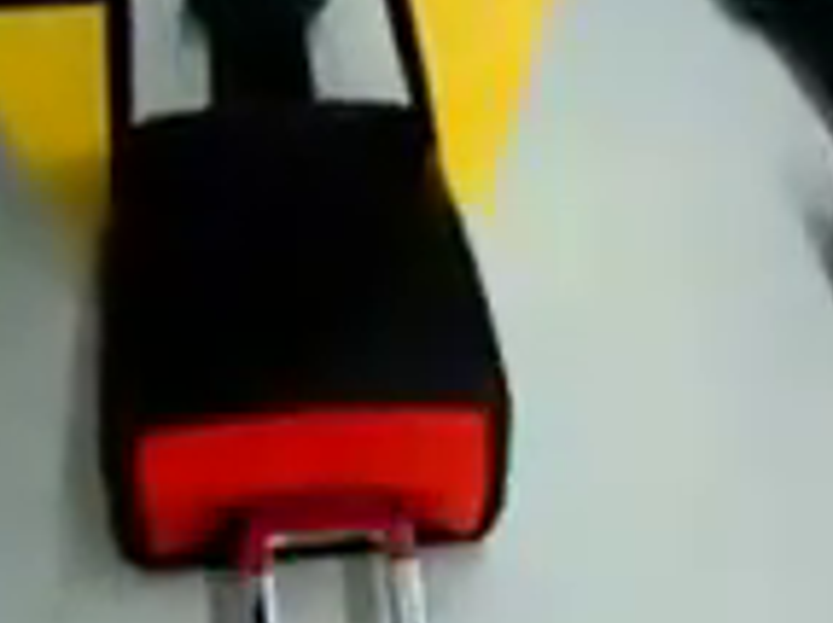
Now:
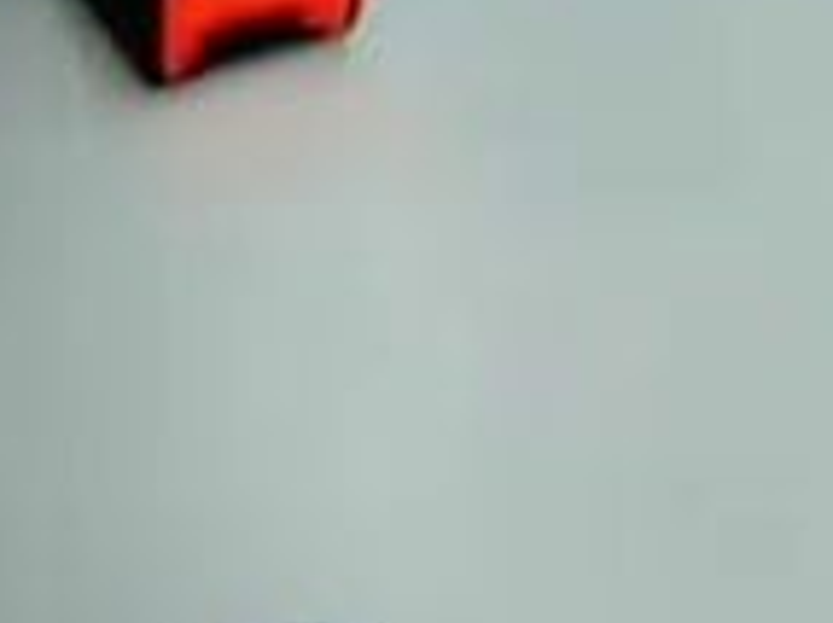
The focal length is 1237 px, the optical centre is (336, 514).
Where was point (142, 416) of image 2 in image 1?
out of view
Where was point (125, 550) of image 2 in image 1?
out of view
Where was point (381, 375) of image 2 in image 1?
out of view
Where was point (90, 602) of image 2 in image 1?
out of view
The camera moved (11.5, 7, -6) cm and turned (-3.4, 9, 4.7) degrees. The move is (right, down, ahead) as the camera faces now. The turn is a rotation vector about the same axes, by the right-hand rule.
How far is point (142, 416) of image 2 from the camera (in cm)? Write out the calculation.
In image 1: out of view, so can't triangulate
Depth by eye ≈ 19.7 cm
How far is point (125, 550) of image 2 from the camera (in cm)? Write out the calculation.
In image 1: out of view, so can't triangulate
Depth by eye ≈ 18.4 cm
